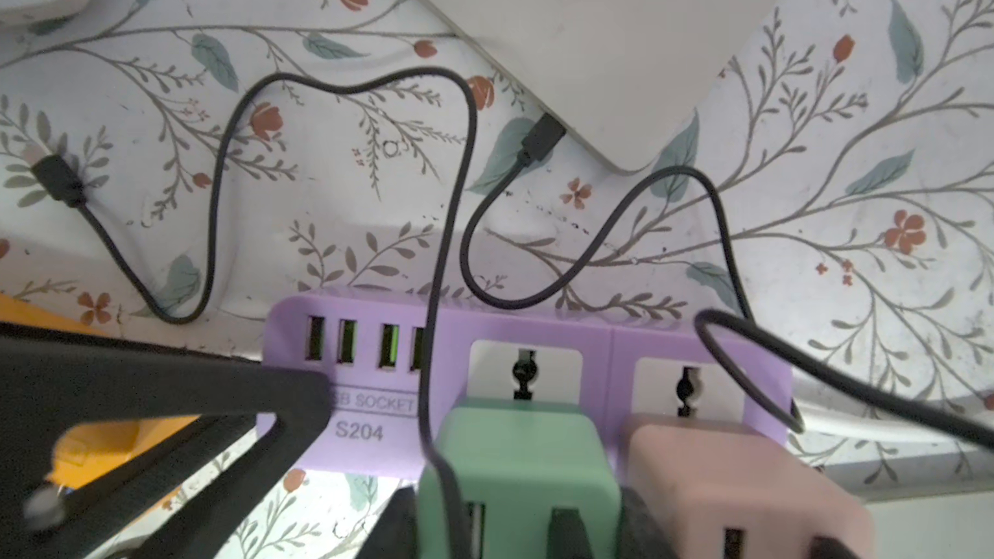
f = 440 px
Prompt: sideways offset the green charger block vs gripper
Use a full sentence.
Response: The lateral shift required before the jaws line up with the green charger block is 0.002 meters right.

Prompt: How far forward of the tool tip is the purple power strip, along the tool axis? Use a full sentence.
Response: The forward distance from the fingertips along the approach axis to the purple power strip is 0.032 meters.

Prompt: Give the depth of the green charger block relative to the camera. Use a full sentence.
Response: Judging by eye, the green charger block is 0.087 meters from the camera.

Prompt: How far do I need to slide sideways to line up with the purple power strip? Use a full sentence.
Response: For the fingers to line up with the purple power strip, the hand should shift 0.045 meters left.

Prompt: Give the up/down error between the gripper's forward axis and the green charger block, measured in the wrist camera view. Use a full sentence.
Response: Seen from the wrist camera, the green charger block sits off the gripper axis vertically, at 0.017 meters up.

